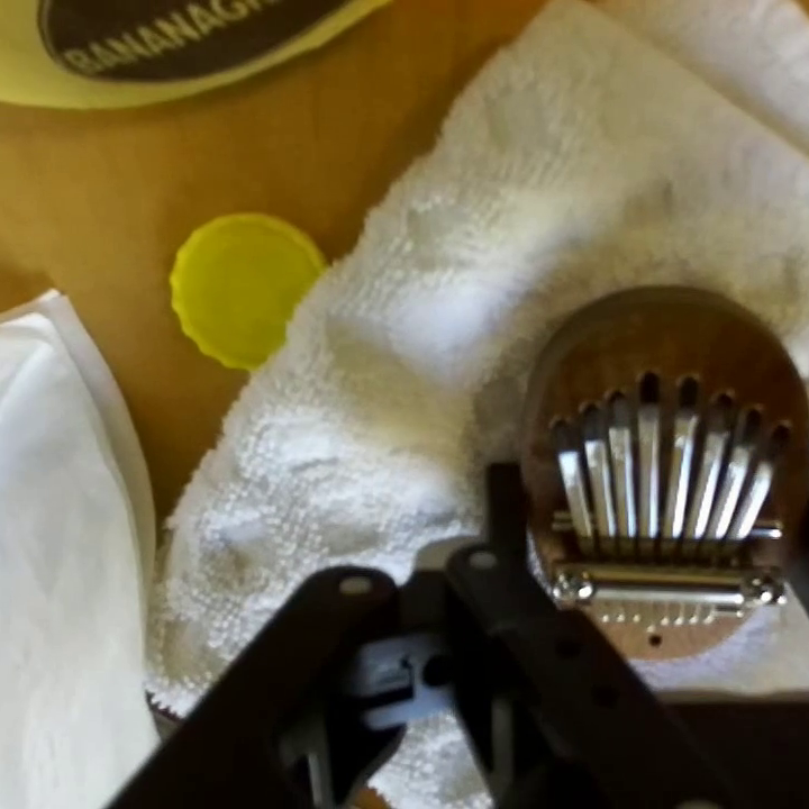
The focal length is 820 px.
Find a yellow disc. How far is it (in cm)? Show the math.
Position in the image: (248, 267)
Endpoints: (201, 350), (274, 218)
Apparent size = sqrt((274 - 201)^2 + (350 - 218)^2) = 151 px
Real size ≈ 3.2 cm
Depth = focal length * real size / apparent size = 820 * 3.2 / 151 = 17.4 cm
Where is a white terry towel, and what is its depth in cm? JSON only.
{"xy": [673, 150], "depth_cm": 13.9}
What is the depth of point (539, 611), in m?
0.105
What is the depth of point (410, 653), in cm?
11.5
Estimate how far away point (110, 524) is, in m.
0.176
